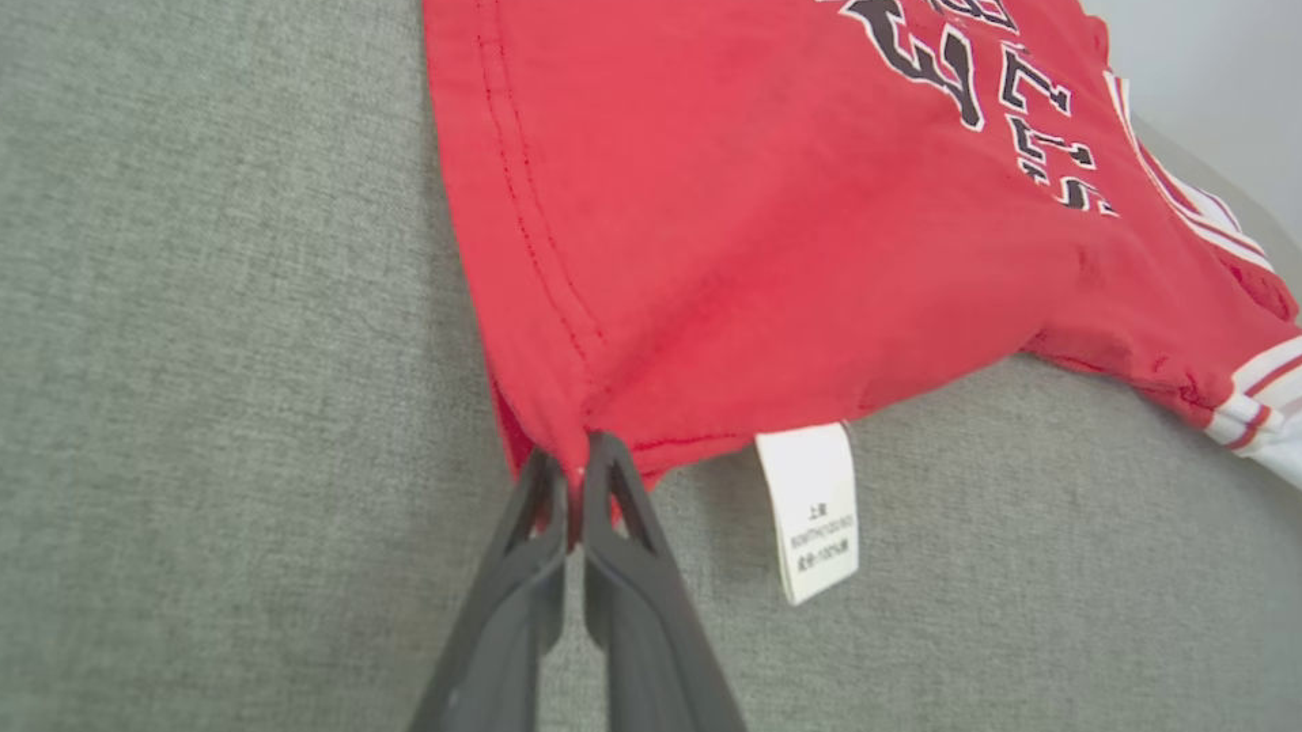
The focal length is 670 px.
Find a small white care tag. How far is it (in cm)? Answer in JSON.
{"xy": [806, 454], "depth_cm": 12.8}
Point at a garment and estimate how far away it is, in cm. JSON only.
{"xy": [813, 196], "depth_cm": 16.3}
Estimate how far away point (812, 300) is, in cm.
15.0
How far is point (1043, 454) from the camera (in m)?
0.18
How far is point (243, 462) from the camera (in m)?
0.10
